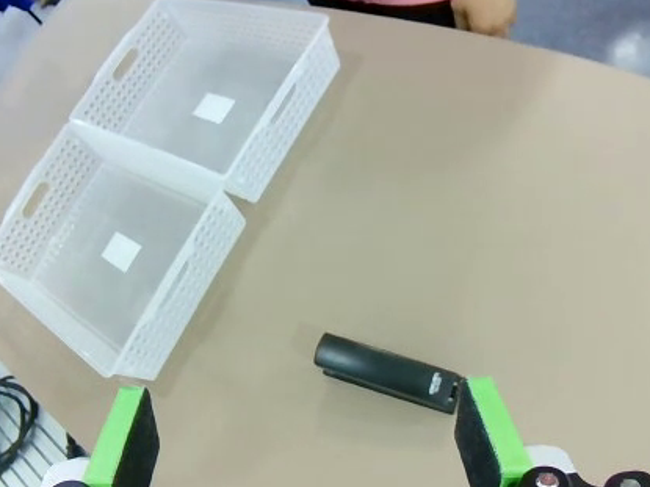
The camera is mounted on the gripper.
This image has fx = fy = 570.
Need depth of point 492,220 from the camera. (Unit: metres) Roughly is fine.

0.50 metres

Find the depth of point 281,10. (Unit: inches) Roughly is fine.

23 inches

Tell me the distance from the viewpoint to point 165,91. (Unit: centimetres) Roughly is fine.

72 centimetres

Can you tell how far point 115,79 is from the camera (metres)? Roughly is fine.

0.70 metres

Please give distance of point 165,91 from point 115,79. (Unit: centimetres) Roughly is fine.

7 centimetres

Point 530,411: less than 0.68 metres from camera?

yep

